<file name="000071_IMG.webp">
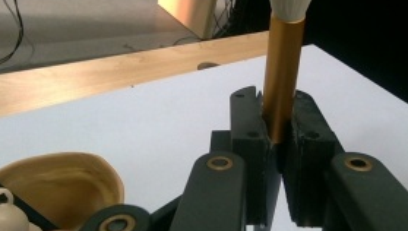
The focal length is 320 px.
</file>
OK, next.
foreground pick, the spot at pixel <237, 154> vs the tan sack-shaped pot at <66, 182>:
spot at pixel <237, 154>
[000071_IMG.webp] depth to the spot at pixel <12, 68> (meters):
1.500
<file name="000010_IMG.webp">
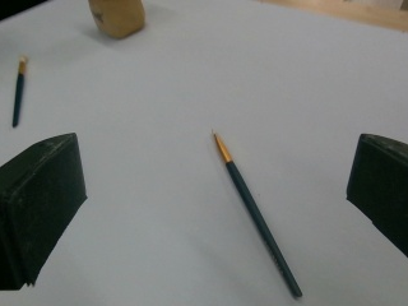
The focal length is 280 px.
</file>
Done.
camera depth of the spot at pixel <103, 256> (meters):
0.199
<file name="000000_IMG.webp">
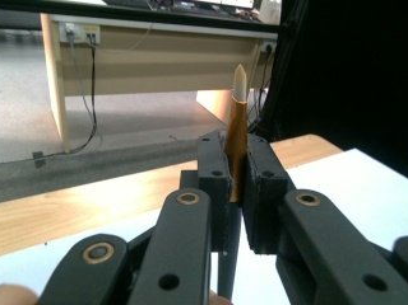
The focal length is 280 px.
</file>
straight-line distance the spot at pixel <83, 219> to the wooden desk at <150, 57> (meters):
1.271
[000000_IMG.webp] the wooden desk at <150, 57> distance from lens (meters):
1.464
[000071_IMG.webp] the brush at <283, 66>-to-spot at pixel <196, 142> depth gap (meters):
0.262
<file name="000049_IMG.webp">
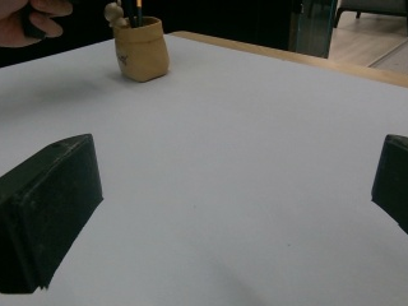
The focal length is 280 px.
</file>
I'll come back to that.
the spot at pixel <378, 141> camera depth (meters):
0.249
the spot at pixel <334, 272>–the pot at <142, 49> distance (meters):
0.357
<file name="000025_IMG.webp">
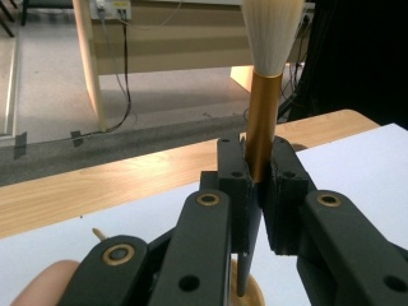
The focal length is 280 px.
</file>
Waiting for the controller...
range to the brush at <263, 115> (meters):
0.085
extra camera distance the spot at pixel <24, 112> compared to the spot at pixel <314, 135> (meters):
1.211
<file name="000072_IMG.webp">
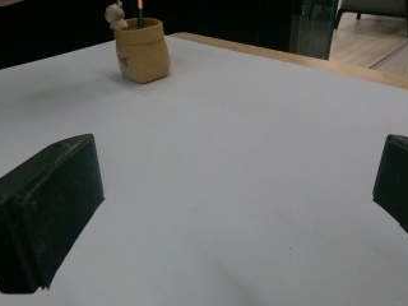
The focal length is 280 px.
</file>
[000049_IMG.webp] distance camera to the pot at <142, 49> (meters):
0.391
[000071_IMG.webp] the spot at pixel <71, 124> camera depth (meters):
0.333
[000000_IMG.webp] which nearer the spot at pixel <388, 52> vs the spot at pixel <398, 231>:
spot at pixel <398, 231>
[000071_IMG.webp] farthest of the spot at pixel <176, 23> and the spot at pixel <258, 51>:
spot at pixel <176, 23>
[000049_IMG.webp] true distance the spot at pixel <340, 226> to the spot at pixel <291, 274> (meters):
0.051
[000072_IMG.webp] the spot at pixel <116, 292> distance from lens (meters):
0.166
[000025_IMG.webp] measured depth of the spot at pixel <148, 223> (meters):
0.308
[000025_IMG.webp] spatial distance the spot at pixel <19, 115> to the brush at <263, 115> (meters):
1.971
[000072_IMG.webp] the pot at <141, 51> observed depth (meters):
0.392
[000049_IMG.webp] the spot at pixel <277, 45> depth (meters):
1.502
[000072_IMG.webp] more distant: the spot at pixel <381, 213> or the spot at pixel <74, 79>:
spot at pixel <74, 79>
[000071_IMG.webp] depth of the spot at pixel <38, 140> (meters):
0.310
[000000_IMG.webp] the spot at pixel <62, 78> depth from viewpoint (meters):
1.321
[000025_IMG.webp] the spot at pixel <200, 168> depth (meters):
0.415
